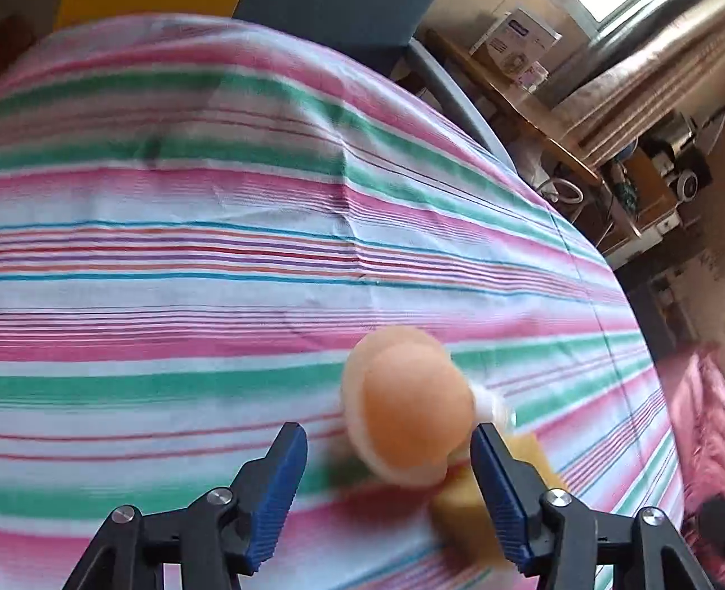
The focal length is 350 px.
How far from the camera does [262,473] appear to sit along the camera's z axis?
0.082 m

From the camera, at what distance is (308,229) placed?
0.196 meters

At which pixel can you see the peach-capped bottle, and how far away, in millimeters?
[407,405], 133 millimeters

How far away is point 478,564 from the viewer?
137 millimetres

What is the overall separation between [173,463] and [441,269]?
7.87 inches

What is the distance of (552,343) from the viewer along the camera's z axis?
0.269m

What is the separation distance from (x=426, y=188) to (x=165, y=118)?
0.662ft

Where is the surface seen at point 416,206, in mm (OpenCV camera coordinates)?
(40, -69, 258)

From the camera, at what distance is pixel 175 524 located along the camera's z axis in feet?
0.205

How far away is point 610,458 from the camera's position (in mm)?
241

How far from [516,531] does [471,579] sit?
0.391 feet

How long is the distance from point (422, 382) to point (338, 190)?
5.32 inches

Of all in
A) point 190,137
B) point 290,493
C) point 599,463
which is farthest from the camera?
point 599,463

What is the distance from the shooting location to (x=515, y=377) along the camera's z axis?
8.79 inches

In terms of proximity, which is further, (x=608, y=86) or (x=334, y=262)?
(x=608, y=86)

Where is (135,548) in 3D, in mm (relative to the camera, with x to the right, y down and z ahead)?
(-52, 53, 49)

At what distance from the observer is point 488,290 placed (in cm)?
25.4

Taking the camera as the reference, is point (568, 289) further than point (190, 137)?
Yes
